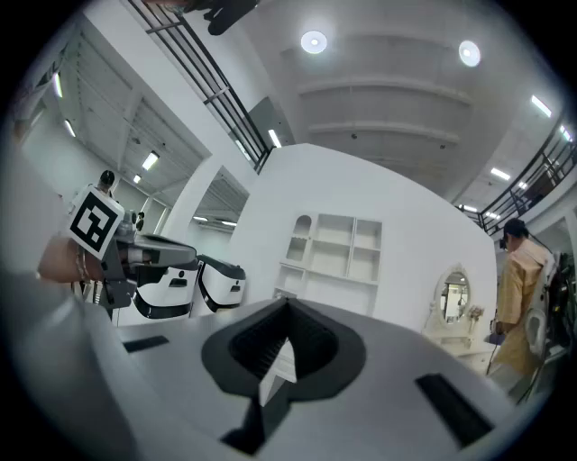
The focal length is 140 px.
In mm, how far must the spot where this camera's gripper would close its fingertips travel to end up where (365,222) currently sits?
1468

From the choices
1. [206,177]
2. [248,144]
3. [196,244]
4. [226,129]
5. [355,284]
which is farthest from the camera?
[196,244]

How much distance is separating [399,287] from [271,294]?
1.332 m

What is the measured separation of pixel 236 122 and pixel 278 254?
8.413ft

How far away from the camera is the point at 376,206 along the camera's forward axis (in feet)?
4.990

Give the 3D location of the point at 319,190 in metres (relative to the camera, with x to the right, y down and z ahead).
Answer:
(0.426, -0.595, 1.889)

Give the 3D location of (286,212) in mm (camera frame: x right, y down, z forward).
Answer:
(-55, -267, 1923)

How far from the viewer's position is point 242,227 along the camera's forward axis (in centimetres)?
212.0

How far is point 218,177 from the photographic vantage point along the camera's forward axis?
88.01 inches

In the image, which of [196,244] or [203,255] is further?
[196,244]

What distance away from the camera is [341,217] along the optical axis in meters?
1.408

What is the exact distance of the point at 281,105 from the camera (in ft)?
10.244

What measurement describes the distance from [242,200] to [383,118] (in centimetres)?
482.7

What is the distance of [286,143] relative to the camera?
4257 millimetres

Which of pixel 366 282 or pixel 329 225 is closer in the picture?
pixel 366 282

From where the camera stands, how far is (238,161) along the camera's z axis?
2.040 metres

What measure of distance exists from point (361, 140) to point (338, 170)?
11.099ft

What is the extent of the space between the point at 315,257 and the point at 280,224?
67.9 cm

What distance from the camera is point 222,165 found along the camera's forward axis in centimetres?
177.8

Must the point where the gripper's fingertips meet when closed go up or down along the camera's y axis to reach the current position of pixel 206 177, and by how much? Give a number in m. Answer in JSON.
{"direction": "up", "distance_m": 0.779}

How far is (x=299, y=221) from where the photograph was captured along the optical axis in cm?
151.6

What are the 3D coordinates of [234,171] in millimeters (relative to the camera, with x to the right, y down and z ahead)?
(-900, -981, 2017)

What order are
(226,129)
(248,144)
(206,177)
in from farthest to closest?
(248,144), (226,129), (206,177)

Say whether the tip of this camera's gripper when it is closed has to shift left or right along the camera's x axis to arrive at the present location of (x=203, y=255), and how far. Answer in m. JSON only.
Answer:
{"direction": "left", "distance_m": 0.963}

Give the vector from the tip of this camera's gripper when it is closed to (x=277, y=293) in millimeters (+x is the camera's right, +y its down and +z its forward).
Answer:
(-126, 595, 1222)

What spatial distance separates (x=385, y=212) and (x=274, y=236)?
1465mm
